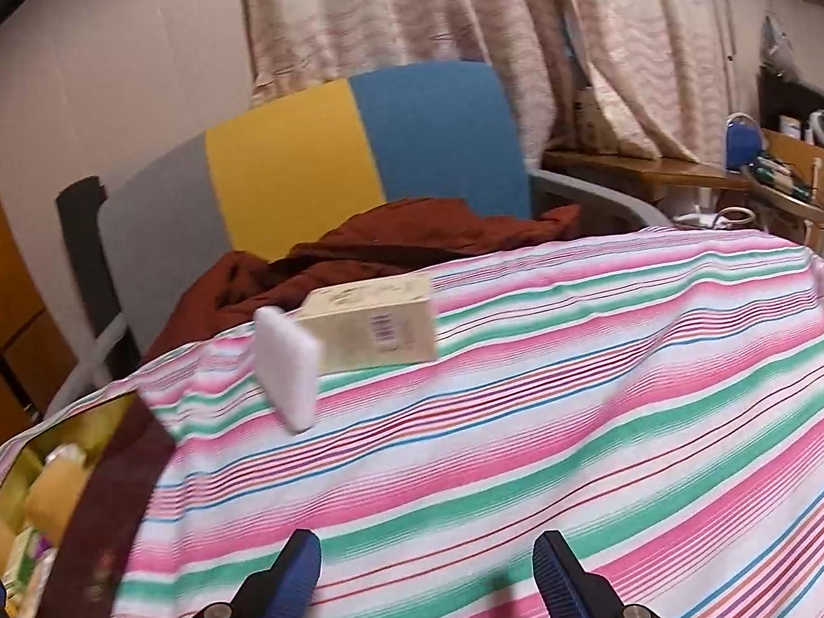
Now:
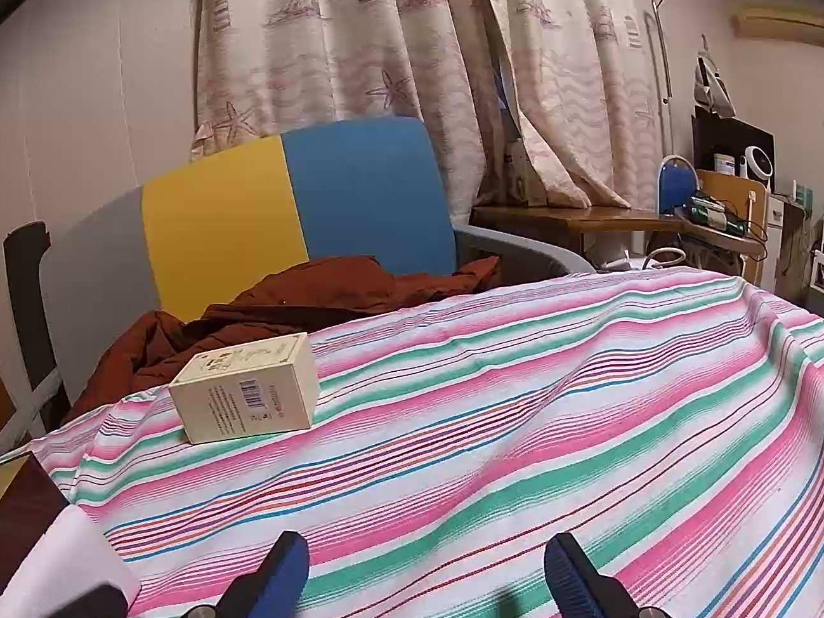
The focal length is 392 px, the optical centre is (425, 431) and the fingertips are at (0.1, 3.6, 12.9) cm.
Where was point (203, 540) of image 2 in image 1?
[346, 464]
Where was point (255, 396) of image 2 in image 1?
[388, 329]
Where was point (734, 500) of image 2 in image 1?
[803, 454]
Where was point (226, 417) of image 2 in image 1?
[356, 348]
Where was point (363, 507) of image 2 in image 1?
[502, 434]
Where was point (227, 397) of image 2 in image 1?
[360, 329]
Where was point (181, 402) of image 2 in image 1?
[313, 334]
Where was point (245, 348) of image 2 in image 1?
[369, 285]
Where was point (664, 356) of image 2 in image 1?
[744, 318]
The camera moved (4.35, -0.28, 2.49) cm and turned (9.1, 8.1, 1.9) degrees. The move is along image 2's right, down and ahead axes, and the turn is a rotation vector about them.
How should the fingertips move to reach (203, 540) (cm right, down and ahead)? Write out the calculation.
In image 1: (346, 464)
Lens distortion: too large to triangulate
Depth by eye ~ 17.3 cm
Right of the camera ~ -11.5 cm
Down from the camera ~ 5.6 cm
Offset = (right, down, depth) - fingertips = (-11.5, 5.6, 17.3) - (0.1, 3.6, 12.9) = (-11.6, 2.0, 4.4) cm
Between the fingers? no
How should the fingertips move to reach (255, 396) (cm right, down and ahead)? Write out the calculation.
In image 1: (388, 329)
Lens distortion: too large to triangulate
Depth by eye ~ 23.0 cm
Right of the camera ~ -10.7 cm
Down from the camera ~ -2.2 cm
Offset = (right, down, depth) - fingertips = (-10.7, -2.2, 23.0) - (0.1, 3.6, 12.9) = (-10.8, -5.8, 10.1) cm
Between the fingers? no
